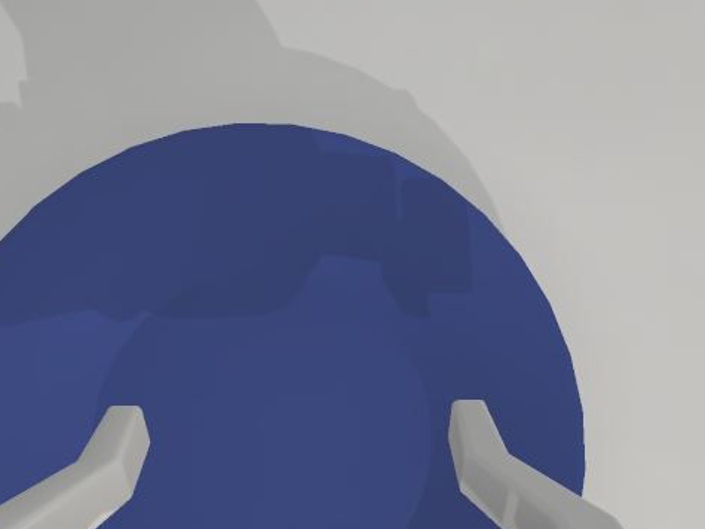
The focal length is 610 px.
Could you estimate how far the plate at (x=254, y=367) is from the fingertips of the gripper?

Looks like 1.4 inches.

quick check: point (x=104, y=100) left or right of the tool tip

Left for point (x=104, y=100).

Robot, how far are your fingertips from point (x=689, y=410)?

Around 4.8 inches, I'd say.

